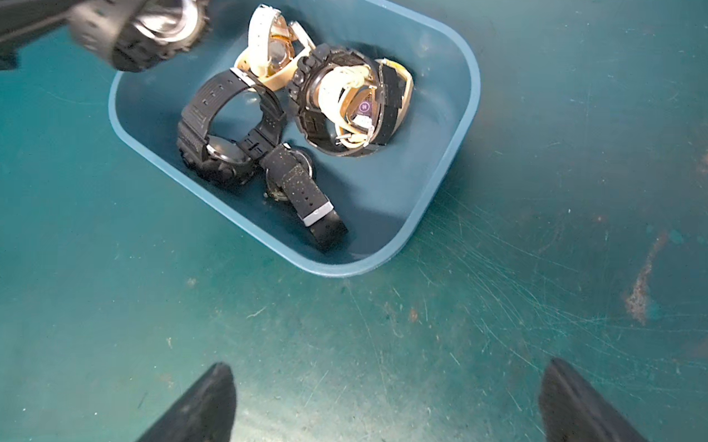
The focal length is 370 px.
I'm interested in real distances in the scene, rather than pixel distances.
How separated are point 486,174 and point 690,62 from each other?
0.172 m

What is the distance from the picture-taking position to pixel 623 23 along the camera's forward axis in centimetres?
27.2

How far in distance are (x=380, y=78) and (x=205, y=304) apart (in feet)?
0.651

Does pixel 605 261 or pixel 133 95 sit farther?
pixel 133 95

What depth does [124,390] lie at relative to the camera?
0.286 m

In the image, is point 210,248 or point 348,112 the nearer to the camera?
point 348,112

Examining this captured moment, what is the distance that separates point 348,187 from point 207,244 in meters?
0.118

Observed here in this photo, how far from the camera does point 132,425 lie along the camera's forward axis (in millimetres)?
278

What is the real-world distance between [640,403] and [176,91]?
37.9cm

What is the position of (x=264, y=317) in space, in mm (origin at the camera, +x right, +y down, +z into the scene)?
(-63, 62, 277)

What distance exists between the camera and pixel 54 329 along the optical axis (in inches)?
12.26

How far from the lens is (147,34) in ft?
0.649

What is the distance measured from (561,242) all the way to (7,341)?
1.376 feet

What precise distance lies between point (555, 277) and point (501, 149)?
0.300 ft

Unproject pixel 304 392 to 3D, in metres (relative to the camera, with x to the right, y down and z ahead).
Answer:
(-0.031, 0.103, 0.259)

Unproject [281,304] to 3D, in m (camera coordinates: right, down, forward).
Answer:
(-0.051, 0.054, 0.277)

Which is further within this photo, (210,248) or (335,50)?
(210,248)

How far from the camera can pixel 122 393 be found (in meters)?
0.286

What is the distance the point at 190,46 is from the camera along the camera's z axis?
0.722ft

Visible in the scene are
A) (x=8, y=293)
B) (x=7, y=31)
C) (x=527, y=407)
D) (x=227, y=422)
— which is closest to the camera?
(x=227, y=422)

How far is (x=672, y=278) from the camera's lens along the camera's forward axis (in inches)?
8.90

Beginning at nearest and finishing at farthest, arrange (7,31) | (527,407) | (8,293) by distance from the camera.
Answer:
1. (7,31)
2. (527,407)
3. (8,293)

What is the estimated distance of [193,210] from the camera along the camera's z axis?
313mm
